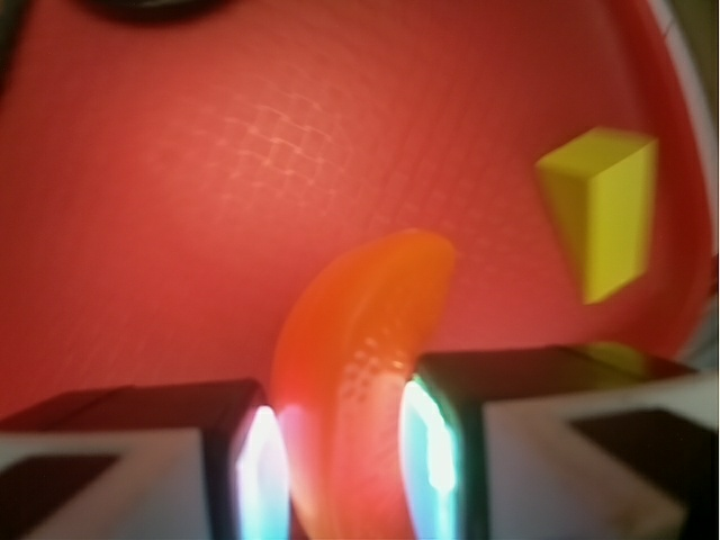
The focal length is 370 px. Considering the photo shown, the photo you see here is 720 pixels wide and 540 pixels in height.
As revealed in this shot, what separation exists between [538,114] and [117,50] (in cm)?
14.3

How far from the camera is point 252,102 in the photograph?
116 mm

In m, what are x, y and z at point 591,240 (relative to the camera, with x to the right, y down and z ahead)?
(0.090, -0.013, 0.129)

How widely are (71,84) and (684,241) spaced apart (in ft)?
0.767

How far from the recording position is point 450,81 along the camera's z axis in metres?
0.125

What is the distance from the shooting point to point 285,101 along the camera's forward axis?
0.117 meters

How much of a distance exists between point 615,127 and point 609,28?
0.038m

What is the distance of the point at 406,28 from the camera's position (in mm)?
120

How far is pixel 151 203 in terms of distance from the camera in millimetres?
112

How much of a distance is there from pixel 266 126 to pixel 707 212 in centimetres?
17.7

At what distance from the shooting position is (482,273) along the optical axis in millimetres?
135

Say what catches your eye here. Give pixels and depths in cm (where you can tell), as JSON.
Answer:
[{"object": "crescent", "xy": [354, 371]}, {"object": "yellow wedge", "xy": [601, 208], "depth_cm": 12.4}]

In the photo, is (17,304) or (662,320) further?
(662,320)

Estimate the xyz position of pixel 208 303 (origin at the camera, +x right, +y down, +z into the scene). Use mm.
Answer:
(-42, 9, 118)

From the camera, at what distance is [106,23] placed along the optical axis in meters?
0.104

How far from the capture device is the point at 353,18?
0.381 feet
